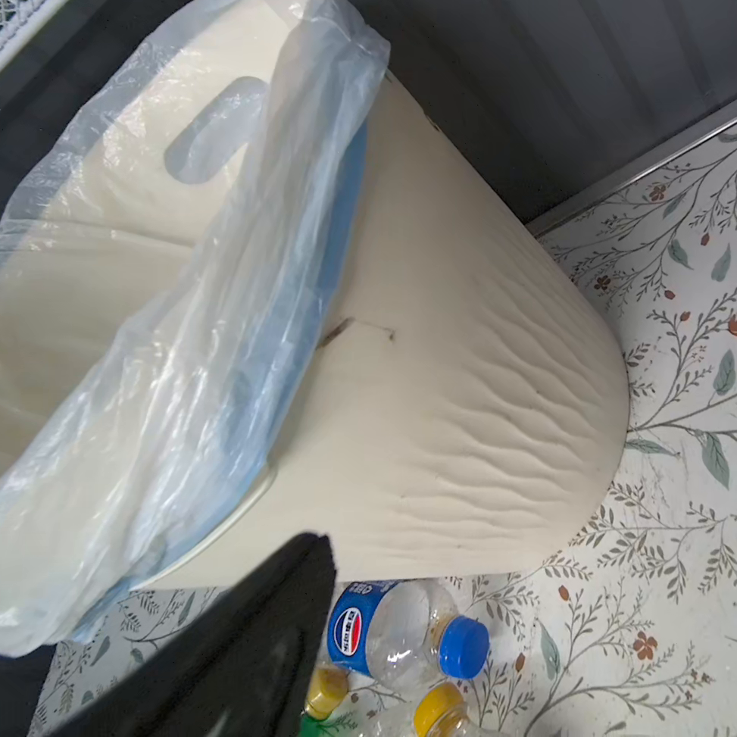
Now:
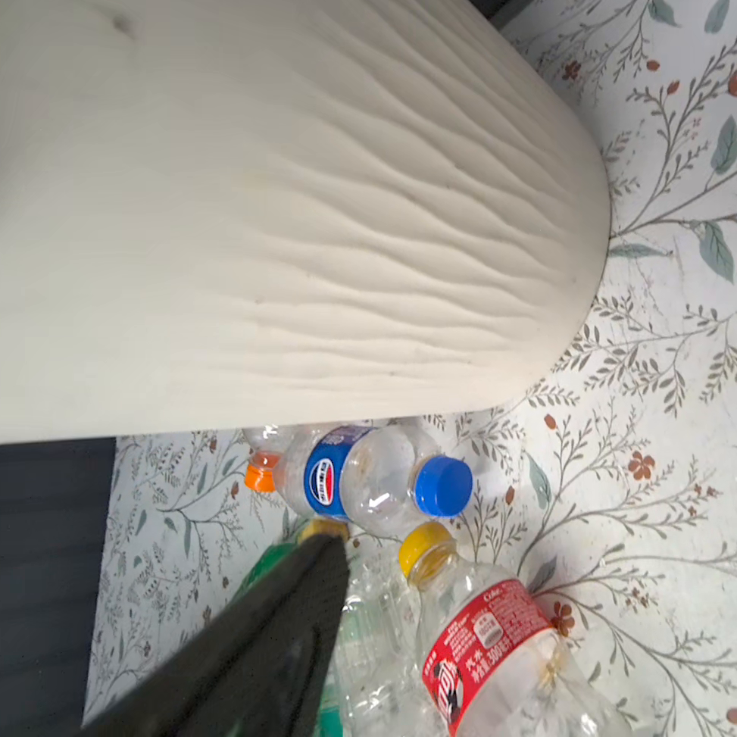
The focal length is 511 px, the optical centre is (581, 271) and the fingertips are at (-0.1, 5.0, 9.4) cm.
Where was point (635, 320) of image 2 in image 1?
[645, 508]
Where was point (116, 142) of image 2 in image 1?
[369, 404]
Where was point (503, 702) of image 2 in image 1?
out of view
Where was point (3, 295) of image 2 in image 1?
[277, 499]
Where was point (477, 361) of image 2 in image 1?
[518, 536]
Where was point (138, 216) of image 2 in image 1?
[363, 446]
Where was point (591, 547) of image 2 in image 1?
[594, 723]
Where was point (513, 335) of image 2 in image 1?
[549, 515]
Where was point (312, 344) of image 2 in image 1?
[420, 525]
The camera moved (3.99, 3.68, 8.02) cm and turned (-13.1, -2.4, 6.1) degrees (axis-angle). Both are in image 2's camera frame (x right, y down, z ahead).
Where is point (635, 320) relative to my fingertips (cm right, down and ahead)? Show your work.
Same point in image 1: (645, 508)
Lens distortion: small, but non-square pixels can throw off triangulation
Depth: about 28.9 cm
Right of the camera: about 3.0 cm
Down from the camera: about 2.6 cm
Offset = (right, down, depth) - fingertips = (3.0, 2.6, 28.9) - (-0.1, 5.0, 9.4) = (3.1, -2.4, 19.5) cm
Would closing now pinch that exact spot? no
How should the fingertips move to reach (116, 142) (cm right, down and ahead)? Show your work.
Same point in image 1: (369, 404)
Lens distortion: small
Without the rotation = (369, 404) rotated by (13.1, 2.4, -6.1) degrees = (409, 303)
Parallax in x = 409 - 116 = 293 px
Pixels from centre = 409 - 581 = -172 px
Depth = (focal length * move right - pixels from centre * move ahead) / parallax = (511 * 3.99 - (-172) * 8.02) / 293 = (2038.89 - (-1379.44)) / 293 = 3418.33 / 293 = 11.7 cm
Right of the camera: about -10.7 cm
Down from the camera: about -2.8 cm
Offset = (right, down, depth) - fingertips = (-10.7, -2.8, 11.7) - (-0.1, 5.0, 9.4) = (-10.6, -7.8, 2.3) cm
Would closing now pinch that exact spot? no
